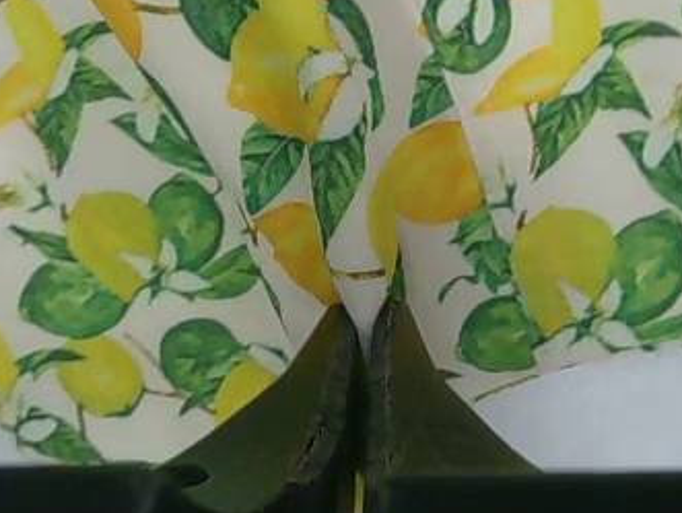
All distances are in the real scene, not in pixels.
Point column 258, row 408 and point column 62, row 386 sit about 11.6 centimetres from each other.
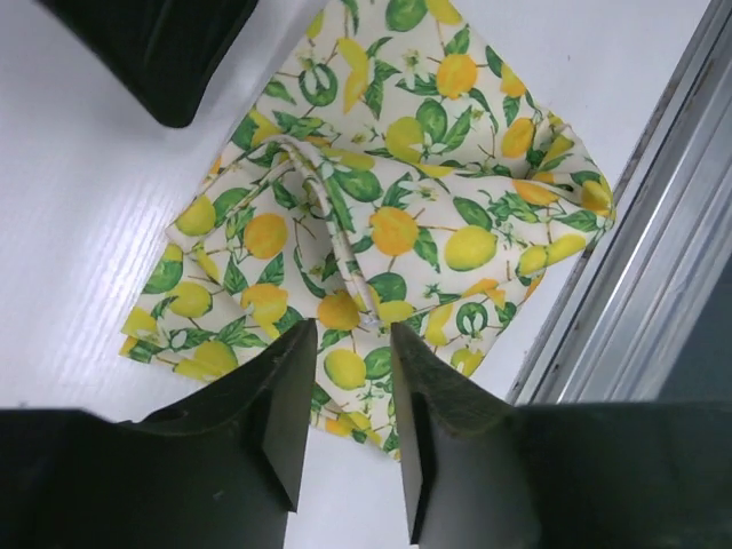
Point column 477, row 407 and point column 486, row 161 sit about 20.9 centimetres from each other.
